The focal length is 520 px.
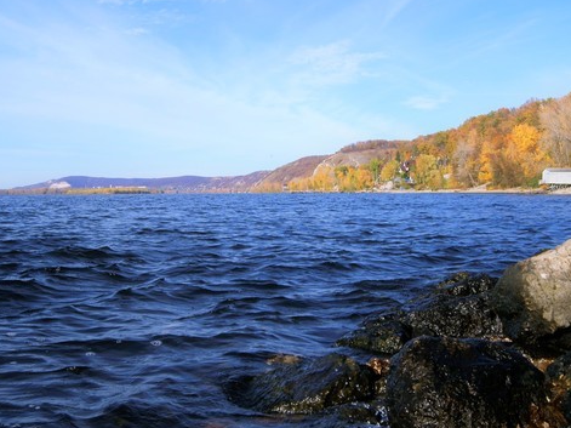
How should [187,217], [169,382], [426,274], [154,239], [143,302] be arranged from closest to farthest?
[169,382] < [143,302] < [426,274] < [154,239] < [187,217]

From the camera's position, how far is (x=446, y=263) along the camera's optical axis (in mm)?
16460

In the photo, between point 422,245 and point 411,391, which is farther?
point 422,245

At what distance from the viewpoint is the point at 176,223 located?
3507cm

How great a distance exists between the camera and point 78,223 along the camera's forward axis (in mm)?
33136

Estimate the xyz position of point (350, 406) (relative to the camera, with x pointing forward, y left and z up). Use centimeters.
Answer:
(609, -78, -228)

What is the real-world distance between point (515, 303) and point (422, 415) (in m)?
4.40

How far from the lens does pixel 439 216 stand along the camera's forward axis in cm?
3987

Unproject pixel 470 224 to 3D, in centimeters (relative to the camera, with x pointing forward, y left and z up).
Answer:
(3055, -1106, -67)

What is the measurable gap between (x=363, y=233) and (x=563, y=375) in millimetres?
22047

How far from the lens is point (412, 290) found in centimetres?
1255

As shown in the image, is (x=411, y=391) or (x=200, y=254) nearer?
(x=411, y=391)

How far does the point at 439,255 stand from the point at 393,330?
10388 mm

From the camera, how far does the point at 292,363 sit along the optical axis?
791cm

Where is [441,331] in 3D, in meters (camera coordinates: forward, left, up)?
(8.82, -2.69, -2.03)

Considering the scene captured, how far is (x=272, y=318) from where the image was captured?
10.7 meters

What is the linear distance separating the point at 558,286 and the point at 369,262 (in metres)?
9.34

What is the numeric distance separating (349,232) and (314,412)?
73.5 ft

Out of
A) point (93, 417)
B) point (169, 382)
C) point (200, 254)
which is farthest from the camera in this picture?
point (200, 254)

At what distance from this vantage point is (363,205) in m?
70.8

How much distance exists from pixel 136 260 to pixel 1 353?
9805mm

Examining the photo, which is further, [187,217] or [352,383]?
[187,217]

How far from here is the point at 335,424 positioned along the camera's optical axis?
5.77m
